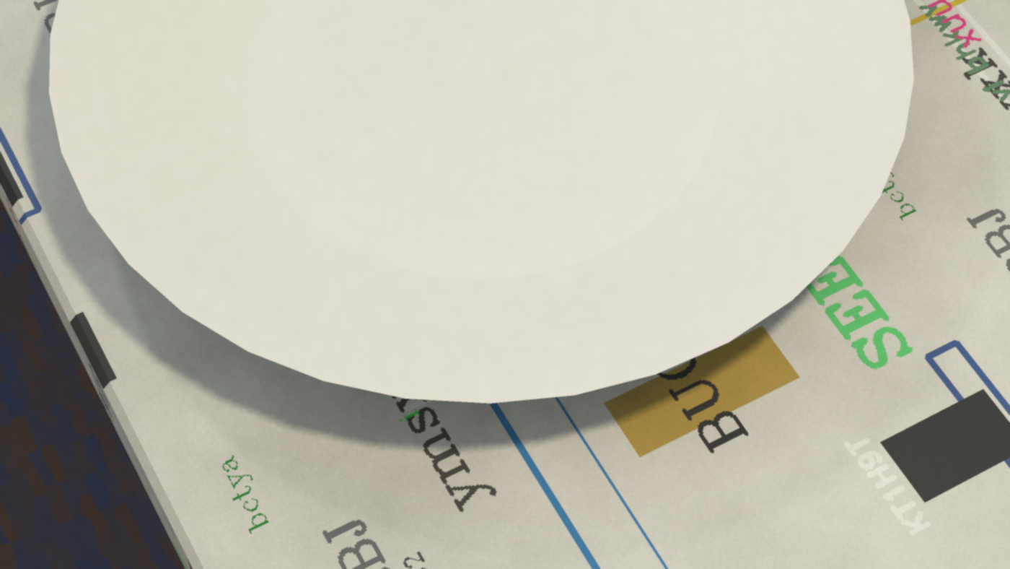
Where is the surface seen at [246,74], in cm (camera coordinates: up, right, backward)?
(5.5, -6.7, -49.8)

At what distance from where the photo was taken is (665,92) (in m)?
0.495

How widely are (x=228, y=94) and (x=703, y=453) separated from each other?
0.508 feet

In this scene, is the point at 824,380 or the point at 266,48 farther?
the point at 266,48

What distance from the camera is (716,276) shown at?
450 millimetres

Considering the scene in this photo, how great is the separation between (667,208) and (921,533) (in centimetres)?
10.2

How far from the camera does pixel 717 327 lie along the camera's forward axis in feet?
1.422

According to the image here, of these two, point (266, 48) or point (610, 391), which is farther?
point (266, 48)

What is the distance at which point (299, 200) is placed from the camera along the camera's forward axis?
0.476 meters

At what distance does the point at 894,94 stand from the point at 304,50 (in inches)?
6.01

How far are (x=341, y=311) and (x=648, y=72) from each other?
11.0cm

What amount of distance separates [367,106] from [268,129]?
26 millimetres

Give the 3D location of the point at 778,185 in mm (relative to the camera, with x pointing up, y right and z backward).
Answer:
(24, 67, -468)

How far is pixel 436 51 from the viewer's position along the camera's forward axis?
19.77 inches

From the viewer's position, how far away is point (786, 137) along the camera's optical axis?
0.478 m

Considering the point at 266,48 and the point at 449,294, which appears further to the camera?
the point at 266,48

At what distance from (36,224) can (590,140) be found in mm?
141

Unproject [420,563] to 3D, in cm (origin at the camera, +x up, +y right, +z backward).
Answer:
(-6.2, -1.9, -42.8)

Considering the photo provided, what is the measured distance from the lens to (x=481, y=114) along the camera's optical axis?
0.491 metres

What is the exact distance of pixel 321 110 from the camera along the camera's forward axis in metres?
0.491

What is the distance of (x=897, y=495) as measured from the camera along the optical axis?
0.437 metres
